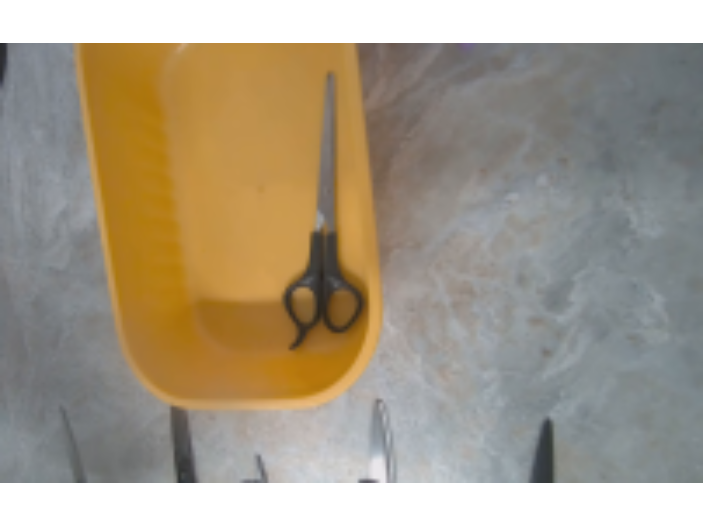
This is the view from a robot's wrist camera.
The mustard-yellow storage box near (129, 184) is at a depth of 22.0 cm.
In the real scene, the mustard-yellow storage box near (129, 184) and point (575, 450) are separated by 31.6 cm, point to point.
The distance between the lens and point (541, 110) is 21.2 cm.
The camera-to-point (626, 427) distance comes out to 20.4 cm.
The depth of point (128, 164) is 22.1 cm.
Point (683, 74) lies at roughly 20.0 cm from the camera.
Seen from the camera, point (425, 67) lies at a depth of 22.5 cm.
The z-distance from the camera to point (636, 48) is 20.3 cm.
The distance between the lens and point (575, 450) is 20.9 cm.
